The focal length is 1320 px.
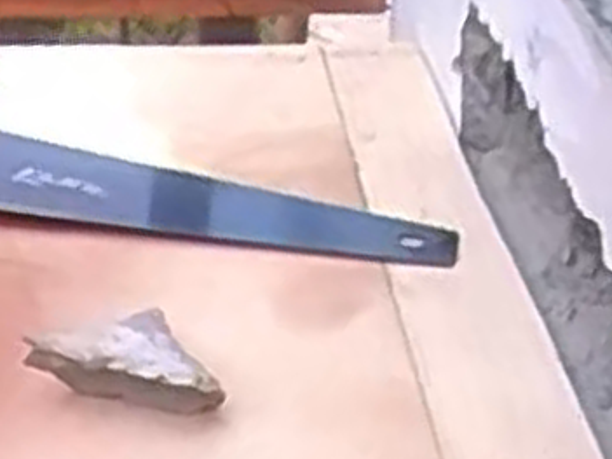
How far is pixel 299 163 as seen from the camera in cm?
90.8

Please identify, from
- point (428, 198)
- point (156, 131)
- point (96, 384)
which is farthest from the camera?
point (156, 131)

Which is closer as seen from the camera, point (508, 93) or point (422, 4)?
point (508, 93)

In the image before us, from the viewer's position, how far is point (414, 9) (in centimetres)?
101.8

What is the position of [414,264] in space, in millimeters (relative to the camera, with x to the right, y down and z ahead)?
(67, 22, 817)

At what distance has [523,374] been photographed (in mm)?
728

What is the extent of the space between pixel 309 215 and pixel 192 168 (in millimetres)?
97

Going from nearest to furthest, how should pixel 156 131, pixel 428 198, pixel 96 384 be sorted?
pixel 96 384 < pixel 428 198 < pixel 156 131

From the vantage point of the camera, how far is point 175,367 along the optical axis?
0.677m

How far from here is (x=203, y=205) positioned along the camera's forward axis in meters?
0.865

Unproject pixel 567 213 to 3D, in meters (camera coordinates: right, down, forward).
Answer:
(0.175, -0.010, 0.881)

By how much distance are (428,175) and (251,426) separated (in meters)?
0.273

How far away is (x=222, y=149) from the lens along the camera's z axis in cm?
93.2

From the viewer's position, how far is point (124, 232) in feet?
2.691

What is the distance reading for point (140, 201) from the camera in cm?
85.3

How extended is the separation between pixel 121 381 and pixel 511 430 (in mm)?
205

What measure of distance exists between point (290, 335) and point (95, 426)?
0.128m

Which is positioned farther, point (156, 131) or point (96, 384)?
point (156, 131)

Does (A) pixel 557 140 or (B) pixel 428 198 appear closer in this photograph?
(A) pixel 557 140

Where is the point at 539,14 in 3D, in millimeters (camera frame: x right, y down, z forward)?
(131, -120, 744)

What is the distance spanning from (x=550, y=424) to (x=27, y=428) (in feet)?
0.890

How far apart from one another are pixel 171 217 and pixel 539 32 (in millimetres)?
264

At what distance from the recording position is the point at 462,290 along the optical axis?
2.593 feet
